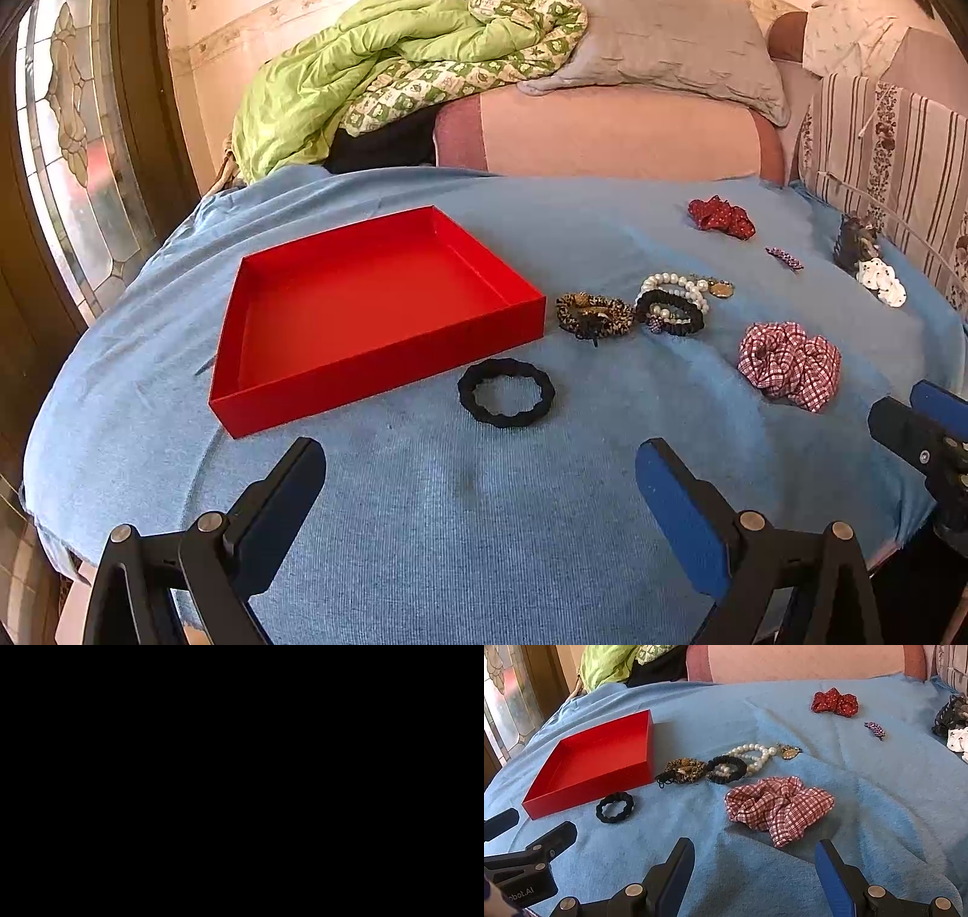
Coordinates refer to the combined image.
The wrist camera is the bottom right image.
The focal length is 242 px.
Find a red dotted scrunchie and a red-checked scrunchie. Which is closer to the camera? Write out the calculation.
Red dotted scrunchie: pixel (835, 703), depth ≈ 41.8 cm
Red-checked scrunchie: pixel (778, 807), depth ≈ 21.2 cm
Depths: 21.2 < 41.8
Closer to the camera: red-checked scrunchie
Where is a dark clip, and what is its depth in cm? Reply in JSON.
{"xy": [957, 715], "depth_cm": 33.5}
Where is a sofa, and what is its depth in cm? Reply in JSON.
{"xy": [798, 654], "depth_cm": 65.6}
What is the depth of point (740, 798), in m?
0.230
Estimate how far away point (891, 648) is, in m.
0.596
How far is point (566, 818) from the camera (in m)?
0.268
